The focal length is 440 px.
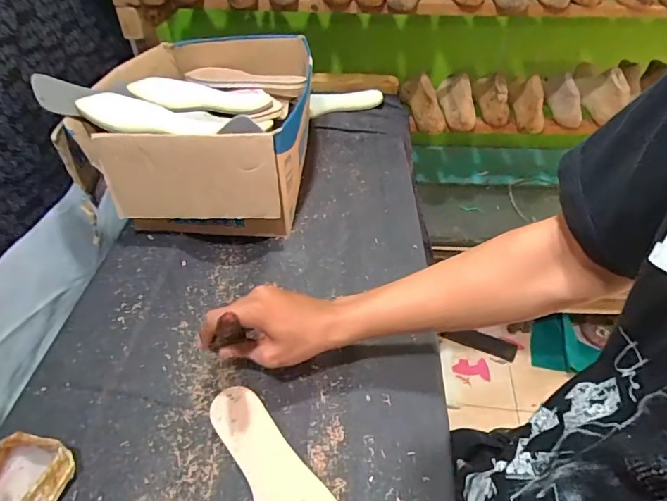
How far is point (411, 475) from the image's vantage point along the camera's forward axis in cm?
42.5

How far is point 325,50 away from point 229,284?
87.1 centimetres

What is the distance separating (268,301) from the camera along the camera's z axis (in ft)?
1.459

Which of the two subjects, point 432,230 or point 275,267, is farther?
point 432,230

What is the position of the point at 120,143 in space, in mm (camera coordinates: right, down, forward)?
(-271, -136, 571)

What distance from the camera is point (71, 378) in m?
0.511

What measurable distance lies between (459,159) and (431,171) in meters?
0.126

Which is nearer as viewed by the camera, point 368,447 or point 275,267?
point 368,447

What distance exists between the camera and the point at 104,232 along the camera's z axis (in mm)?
958

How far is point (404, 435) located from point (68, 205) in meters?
0.729

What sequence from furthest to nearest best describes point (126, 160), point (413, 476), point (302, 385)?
1. point (126, 160)
2. point (302, 385)
3. point (413, 476)

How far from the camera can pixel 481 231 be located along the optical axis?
3.527 feet

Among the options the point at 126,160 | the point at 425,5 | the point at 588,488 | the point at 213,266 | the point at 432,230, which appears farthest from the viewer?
the point at 432,230

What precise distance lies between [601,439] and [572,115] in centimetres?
85.8

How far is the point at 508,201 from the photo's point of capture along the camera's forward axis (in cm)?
116.4

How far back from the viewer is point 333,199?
2.460 ft

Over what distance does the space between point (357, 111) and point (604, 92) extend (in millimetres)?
536

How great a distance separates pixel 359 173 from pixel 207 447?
20.42 inches

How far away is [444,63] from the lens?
1.247 metres

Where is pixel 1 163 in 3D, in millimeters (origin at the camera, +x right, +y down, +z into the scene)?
(-522, -136, 707)

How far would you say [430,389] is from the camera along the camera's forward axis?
1.600ft

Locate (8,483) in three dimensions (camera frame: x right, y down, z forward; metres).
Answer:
(-0.306, 0.220, 0.418)

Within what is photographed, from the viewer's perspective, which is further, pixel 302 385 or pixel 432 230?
pixel 432 230
